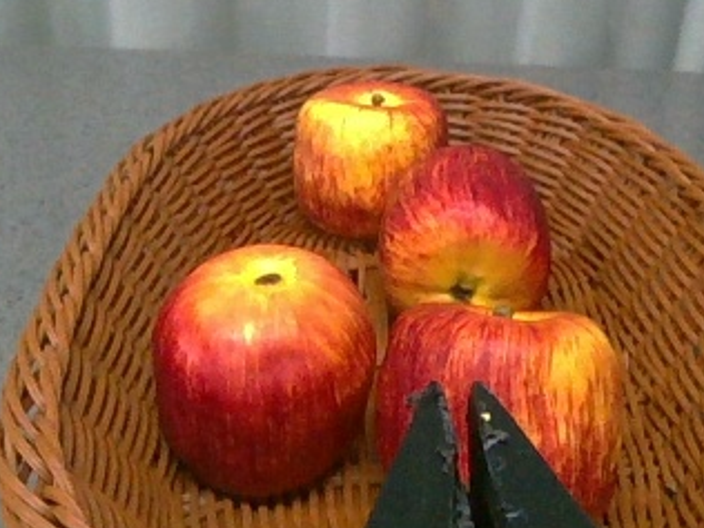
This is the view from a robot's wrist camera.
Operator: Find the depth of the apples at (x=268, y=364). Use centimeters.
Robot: 24.7
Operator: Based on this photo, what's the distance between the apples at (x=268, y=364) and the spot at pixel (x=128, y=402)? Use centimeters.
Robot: 6.1
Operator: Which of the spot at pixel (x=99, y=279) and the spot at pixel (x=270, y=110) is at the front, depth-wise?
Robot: spot at pixel (x=99, y=279)
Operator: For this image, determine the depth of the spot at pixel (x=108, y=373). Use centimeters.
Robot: 27.9
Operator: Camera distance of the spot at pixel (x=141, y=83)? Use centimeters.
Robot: 60.1
